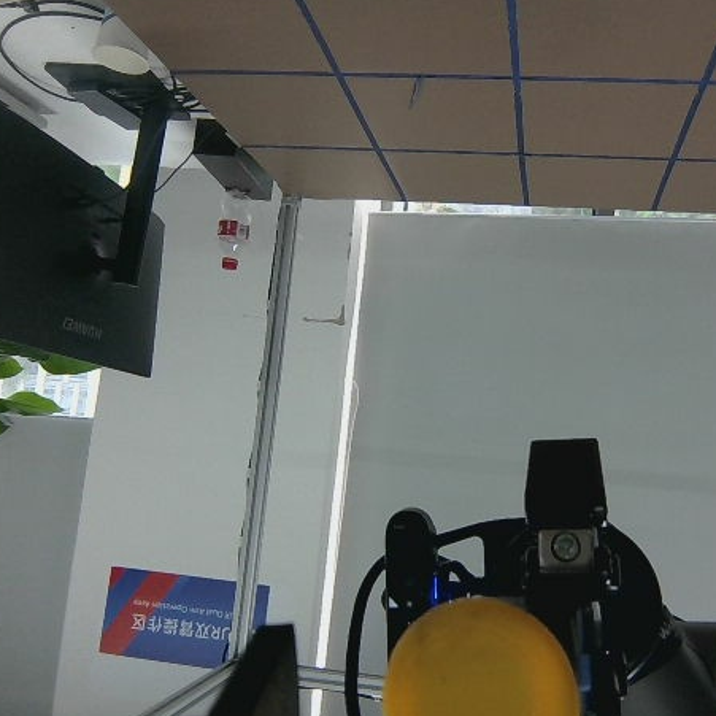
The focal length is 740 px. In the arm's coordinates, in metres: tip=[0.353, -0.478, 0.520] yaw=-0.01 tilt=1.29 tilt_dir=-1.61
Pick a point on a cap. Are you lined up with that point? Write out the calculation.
Cap: pixel (483, 680)
Going straight down, the gripper lands: above the image
Offset right in the image: about -0.006 m
Offset up in the image: about 0.004 m
Image right, in the arm's axes = (cos(yaw), sin(yaw)) = (cos(-0.01), sin(-0.01)) = (1.000, -0.010)
Image up, in the arm's axes = (-sin(yaw), cos(yaw)) = (0.010, 1.000)
Move = offset right * image right + offset up * image up = -0.006 * (1.000, -0.010) + 0.004 * (0.010, 1.000) = (-0.006, 0.004) m
Target = tip + move = (0.353, -0.478) + (-0.006, 0.004) = (0.347, -0.474) m
Distance to move = sqrt((-0.006)^2 + 0.004^2) = 0.007 m
Lined up (within 0.02 m)? 0.007 < 0.02, so yes
